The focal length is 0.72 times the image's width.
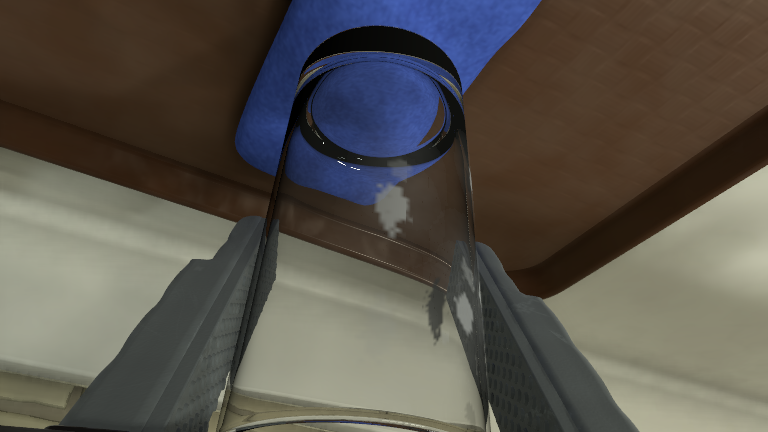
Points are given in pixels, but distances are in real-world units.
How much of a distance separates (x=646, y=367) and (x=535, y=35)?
404 mm

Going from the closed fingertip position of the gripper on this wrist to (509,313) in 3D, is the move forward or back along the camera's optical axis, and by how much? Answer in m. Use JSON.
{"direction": "back", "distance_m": 0.056}

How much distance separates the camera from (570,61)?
0.260 meters

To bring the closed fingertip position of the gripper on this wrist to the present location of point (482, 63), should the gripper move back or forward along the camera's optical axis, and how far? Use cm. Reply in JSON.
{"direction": "forward", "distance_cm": 4.0}

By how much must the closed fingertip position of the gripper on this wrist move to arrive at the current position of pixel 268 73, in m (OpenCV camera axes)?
(-0.045, -0.081, 0.047)

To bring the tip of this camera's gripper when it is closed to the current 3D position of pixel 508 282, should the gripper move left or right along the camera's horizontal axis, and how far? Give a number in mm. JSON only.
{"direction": "right", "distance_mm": 46}

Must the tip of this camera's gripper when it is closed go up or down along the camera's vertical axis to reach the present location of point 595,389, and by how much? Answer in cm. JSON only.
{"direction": "down", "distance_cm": 2.1}

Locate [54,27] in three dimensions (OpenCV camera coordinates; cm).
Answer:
(-15.3, -8.8, 26.0)

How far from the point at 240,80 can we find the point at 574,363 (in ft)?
0.705

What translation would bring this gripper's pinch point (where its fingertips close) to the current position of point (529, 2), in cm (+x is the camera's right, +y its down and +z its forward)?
(6.5, -10.1, 1.3)

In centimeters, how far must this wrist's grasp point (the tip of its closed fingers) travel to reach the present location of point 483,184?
14.5

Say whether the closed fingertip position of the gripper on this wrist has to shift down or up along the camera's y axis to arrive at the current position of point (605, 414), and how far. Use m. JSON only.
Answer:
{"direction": "down", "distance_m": 0.023}

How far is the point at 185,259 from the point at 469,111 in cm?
23.7

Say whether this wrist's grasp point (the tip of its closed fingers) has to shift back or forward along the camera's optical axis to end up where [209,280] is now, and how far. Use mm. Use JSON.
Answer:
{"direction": "back", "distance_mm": 64}

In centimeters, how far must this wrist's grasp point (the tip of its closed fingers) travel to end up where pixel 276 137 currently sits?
10.3

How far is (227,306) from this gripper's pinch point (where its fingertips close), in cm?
7.9

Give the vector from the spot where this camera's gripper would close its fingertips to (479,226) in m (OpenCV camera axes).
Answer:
(0.070, -0.009, 0.157)

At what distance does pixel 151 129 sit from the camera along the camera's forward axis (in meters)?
0.309

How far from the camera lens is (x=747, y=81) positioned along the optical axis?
0.264 meters

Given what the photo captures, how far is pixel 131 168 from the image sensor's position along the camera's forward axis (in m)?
0.322
